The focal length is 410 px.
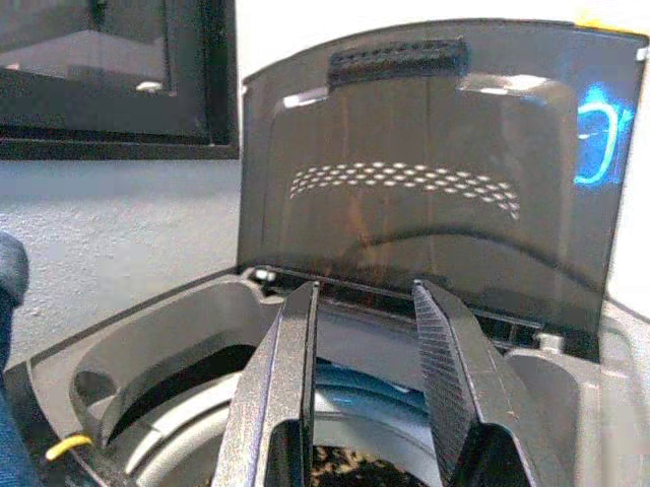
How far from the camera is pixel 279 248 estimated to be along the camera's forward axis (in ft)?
1.63

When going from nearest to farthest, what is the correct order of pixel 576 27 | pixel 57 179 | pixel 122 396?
pixel 576 27 → pixel 122 396 → pixel 57 179

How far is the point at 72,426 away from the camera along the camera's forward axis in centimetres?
26.5

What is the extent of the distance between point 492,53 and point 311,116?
0.19m

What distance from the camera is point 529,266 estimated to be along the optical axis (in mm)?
364

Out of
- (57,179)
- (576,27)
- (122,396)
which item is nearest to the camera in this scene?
(576,27)

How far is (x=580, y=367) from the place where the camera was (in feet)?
1.01

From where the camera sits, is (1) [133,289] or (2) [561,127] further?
(1) [133,289]

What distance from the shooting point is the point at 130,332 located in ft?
1.40

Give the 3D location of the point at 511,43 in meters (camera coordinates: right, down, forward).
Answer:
(0.156, -0.165, 0.345)

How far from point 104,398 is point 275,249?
232 mm

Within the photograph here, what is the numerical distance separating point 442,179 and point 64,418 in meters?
0.36

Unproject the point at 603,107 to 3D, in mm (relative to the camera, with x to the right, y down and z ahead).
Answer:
(219, -104, 322)

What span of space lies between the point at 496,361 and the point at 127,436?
41.2 cm

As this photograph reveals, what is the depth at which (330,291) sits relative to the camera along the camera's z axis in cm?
46.4

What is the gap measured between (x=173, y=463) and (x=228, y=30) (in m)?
0.61

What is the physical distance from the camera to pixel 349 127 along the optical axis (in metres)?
0.43

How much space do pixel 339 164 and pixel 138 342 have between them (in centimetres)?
28.5

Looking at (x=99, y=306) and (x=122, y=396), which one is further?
(x=99, y=306)

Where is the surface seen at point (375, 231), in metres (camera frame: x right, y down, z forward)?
(0.053, -0.007, 0.437)

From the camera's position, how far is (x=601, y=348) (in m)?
0.33

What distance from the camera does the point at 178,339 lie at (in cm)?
46.5
